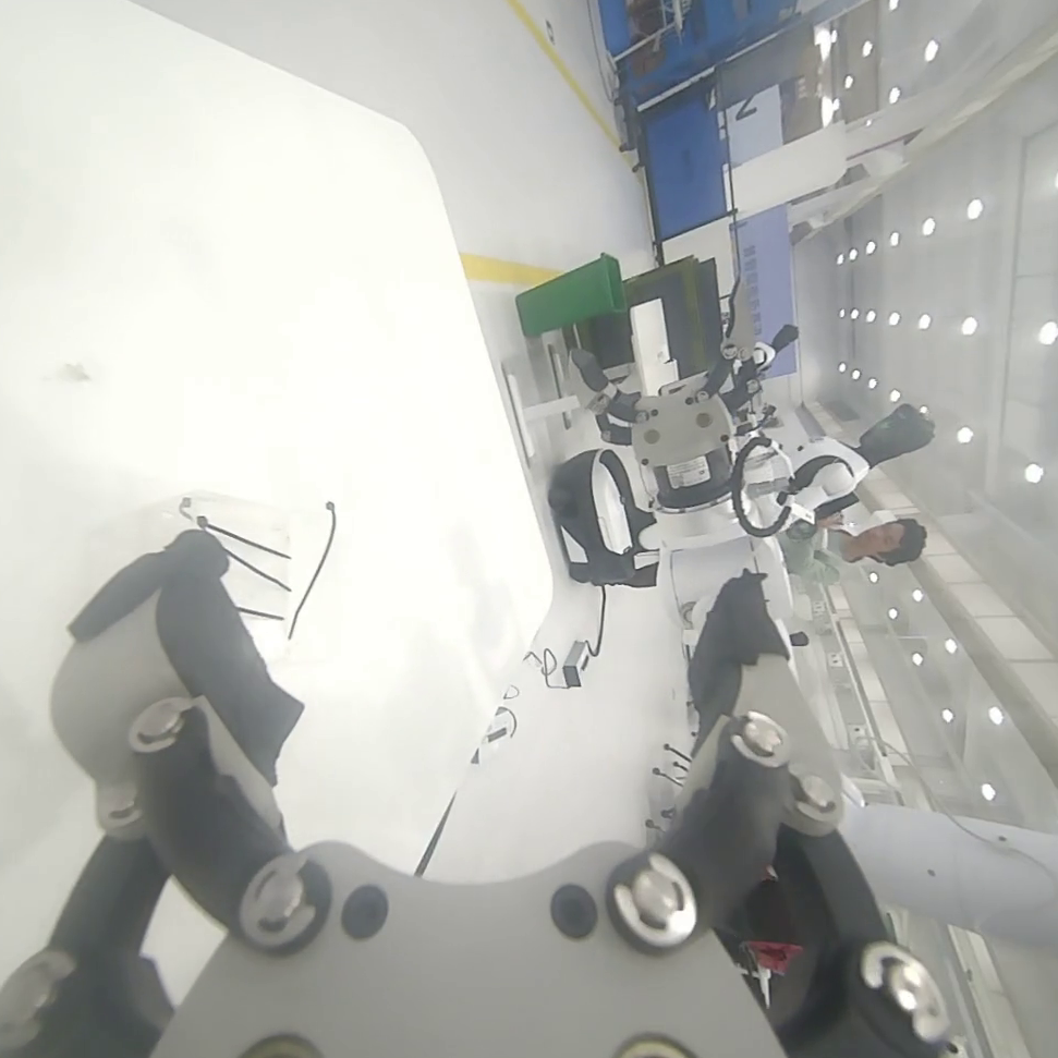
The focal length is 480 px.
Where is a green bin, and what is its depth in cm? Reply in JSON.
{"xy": [593, 291], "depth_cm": 222.8}
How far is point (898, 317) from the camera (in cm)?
677.2
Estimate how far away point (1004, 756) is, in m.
5.086
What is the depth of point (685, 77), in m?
4.954
